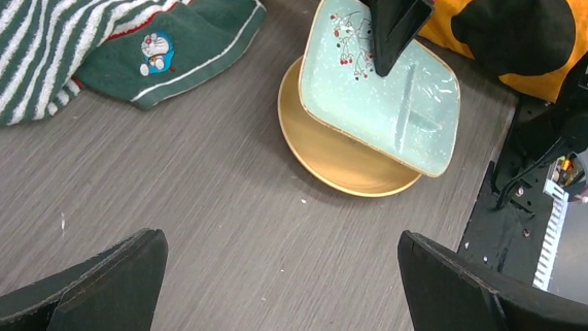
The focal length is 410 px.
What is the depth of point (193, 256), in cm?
39.9
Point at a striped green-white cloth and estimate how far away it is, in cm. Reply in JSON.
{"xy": [135, 21], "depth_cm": 38.7}
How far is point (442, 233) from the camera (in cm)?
48.7
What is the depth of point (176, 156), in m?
0.427
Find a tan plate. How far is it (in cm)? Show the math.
Pixel: (347, 165)
Edges: (280, 90), (387, 195)
Size in the image = √((387 - 280)² + (195 - 90)²) = 150 px
Real size ≈ 17.0 cm
Depth = focal length · real size / size in the image = 410 · 17.0 / 150 = 46.5 cm
